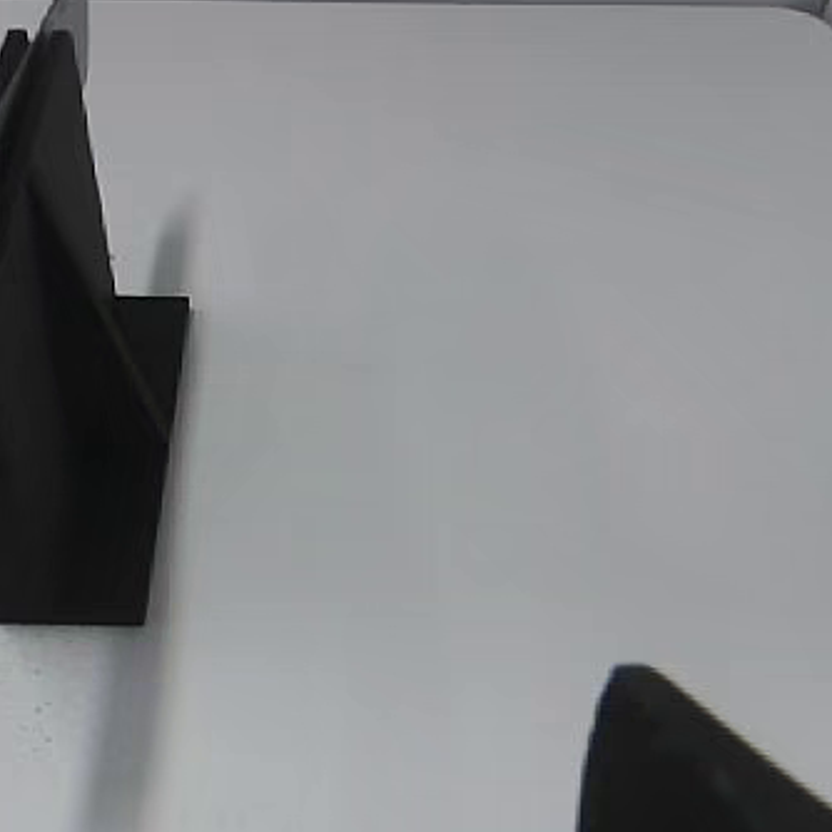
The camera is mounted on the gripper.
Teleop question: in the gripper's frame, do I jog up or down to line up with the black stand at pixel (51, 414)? Down
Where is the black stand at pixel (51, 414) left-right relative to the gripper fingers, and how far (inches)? Left: 2.7 inches
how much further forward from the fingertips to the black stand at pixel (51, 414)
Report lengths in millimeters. 272 millimeters
